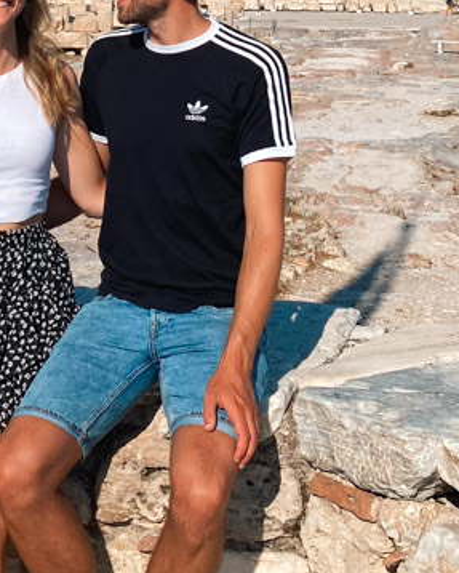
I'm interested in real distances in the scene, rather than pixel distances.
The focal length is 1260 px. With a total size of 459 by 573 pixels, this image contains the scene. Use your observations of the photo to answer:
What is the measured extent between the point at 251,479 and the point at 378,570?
48 centimetres

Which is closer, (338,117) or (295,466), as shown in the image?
(295,466)

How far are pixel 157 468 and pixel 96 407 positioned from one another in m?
0.37

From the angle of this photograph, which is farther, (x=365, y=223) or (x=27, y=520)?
(x=365, y=223)

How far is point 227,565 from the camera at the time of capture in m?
3.94

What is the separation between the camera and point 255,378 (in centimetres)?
374

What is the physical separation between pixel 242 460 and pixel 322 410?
1.10ft

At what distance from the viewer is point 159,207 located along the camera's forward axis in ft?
13.0

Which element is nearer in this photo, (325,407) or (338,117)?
(325,407)

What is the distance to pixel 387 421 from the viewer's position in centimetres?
357

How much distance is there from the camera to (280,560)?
3.92m

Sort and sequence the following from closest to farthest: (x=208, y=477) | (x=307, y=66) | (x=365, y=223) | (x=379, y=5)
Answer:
(x=208, y=477) → (x=365, y=223) → (x=307, y=66) → (x=379, y=5)

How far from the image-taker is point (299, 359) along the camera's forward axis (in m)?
4.18

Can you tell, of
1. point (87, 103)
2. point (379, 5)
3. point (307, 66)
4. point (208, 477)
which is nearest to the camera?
point (208, 477)

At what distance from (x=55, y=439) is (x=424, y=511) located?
1.04m

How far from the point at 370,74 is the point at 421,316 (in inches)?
442

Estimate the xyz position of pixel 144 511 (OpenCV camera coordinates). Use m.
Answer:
(-0.26, 0.69, 3.93)

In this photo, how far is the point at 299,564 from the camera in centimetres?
390

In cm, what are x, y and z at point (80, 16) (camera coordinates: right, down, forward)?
(-358, -649, 2986)

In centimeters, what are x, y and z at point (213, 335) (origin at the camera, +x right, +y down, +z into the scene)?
(-5, 15, 383)

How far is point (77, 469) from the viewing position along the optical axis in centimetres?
397

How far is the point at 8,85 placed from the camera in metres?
4.11

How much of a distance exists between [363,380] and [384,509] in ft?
1.60
